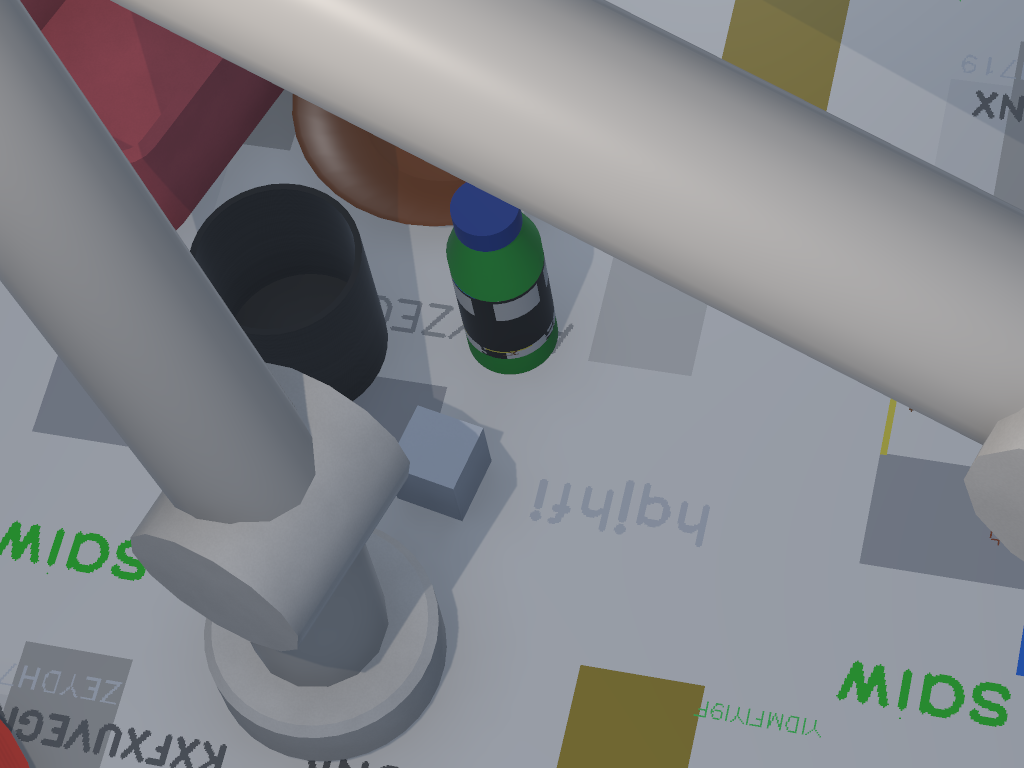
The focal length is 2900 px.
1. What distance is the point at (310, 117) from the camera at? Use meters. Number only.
1.39
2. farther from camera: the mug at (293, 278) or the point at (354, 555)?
mug at (293, 278)
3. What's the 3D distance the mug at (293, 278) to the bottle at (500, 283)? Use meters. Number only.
0.14
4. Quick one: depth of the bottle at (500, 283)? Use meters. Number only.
1.26
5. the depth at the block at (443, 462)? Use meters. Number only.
1.27
